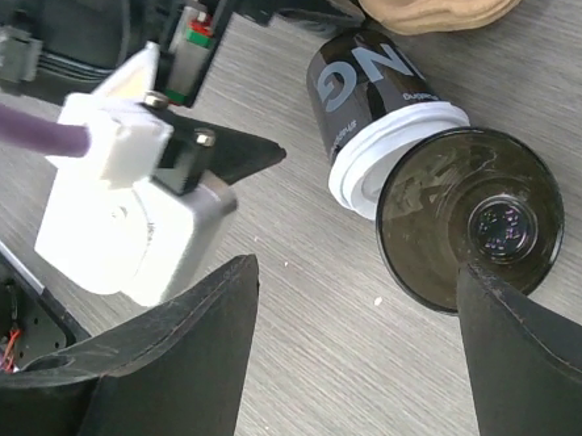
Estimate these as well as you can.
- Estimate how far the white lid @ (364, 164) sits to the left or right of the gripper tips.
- 0.2 centimeters to the right
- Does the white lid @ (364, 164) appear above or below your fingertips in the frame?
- above
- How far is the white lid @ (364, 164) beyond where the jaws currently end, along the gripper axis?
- 11.4 centimeters
